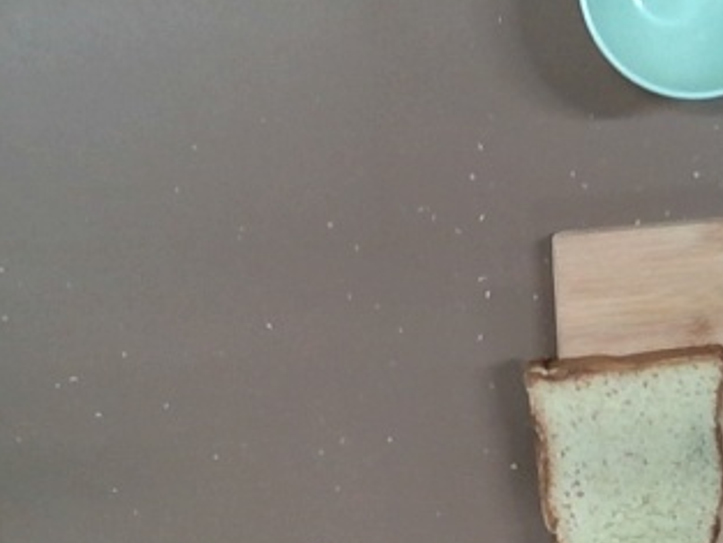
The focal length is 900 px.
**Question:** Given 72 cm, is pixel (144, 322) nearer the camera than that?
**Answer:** Yep

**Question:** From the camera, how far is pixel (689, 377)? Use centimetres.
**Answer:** ~48.4 cm

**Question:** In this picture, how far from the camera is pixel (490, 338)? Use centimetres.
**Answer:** ~52.7 cm

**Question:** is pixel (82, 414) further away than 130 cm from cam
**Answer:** Nope

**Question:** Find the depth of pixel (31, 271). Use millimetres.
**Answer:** ~549 mm

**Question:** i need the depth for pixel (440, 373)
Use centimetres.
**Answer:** ~53.4 cm

